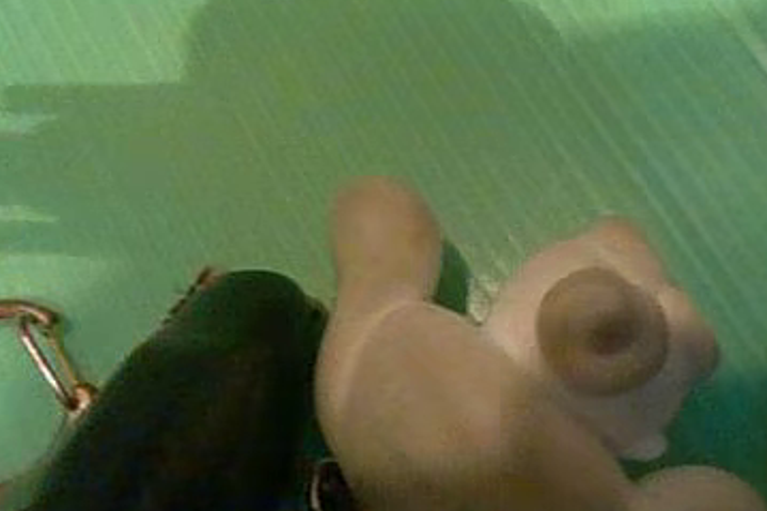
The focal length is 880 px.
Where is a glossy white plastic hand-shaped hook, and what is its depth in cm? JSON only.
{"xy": [479, 437], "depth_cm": 7.7}
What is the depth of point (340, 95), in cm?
11.7
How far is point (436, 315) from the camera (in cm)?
8.4
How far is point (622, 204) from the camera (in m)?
0.11
